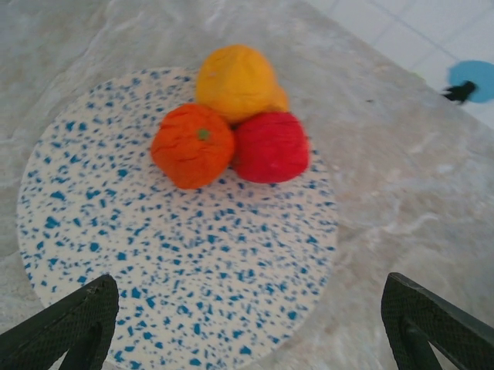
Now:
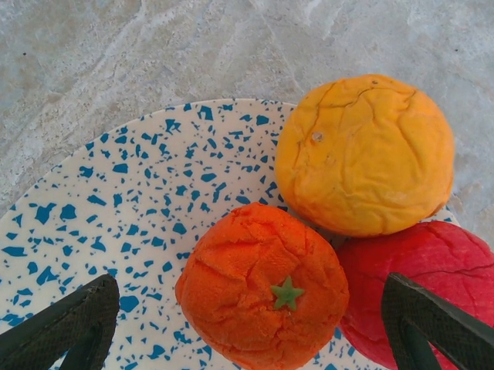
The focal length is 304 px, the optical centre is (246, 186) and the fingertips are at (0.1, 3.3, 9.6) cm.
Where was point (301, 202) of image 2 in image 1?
[208, 104]
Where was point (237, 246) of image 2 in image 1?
[177, 115]
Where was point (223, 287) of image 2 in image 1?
[173, 130]
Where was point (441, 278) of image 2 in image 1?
[272, 125]
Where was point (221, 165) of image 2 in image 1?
[166, 103]
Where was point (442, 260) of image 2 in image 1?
[273, 119]
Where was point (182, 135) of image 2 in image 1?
[143, 87]
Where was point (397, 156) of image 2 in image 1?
[245, 73]
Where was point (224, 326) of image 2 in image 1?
[175, 148]
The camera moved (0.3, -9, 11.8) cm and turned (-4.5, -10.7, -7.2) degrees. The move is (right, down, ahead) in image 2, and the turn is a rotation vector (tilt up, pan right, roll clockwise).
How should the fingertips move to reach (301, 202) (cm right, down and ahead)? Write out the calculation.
Same point in image 1: (208, 104)
Lens distortion: small
With the camera's turn undone = (208, 104) rotated by (4.5, 10.7, 7.2) degrees = (277, 77)
Parallax in y = 77 − 202 = -125 px
Pixels from centre = 77 − 186 = -109 px
Depth = (focal length × move down − pixels from centre × move ahead) ÷ parallax = (304 × (-9) − (-109) × 11.8) ÷ (-125) = (-2736 − (-1286.2)) ÷ (-125) = -1449.8 ÷ (-125) = 11.6 cm
Right of the camera = (x − centre x) × depth ÷ focal length = (301 − 246) × 11.6 ÷ 304 = 2.1 cm
Down from the camera = (y − centre y) × depth ÷ focal length = (202 − 186) × 11.6 ÷ 304 = 0.6 cm
Offset = (right, down, depth) − fingertips = (2.1, 0.6, 11.6) − (0.1, 3.3, 9.6) = (2.0, -2.7, 2.0) cm
If I closed now, would that point be between the fingertips? no
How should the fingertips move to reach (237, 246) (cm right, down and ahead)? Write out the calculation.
Same point in image 1: (177, 115)
Lens distortion: small
With the camera's turn undone = (177, 115) rotated by (4.5, 10.7, 7.2) degrees = (245, 87)
Parallax in y = 87 − 246 = -159 px
Pixels from centre = 87 − 186 = -99 px
Depth = (focal length × move down − pixels from centre × move ahead) ÷ parallax = (304 × (-9) − (-99) × 11.8) ÷ (-159) = (-2736 − (-1168.2)) ÷ (-159) = -1567.8 ÷ (-159) = 9.9 cm
Right of the camera = (x − centre x) × depth ÷ focal length = (237 − 246) × 9.9 ÷ 304 = -0.3 cm
Down from the camera = (y − centre y) × depth ÷ focal length = (246 − 186) × 9.9 ÷ 304 = 2.0 cm
Offset = (right, down, depth) − fingertips = (-0.3, 2.0, 9.9) − (0.1, 3.3, 9.6) = (-0.4, -1.3, 0.3) cm
If I closed now, would that point be between the fingertips? maybe
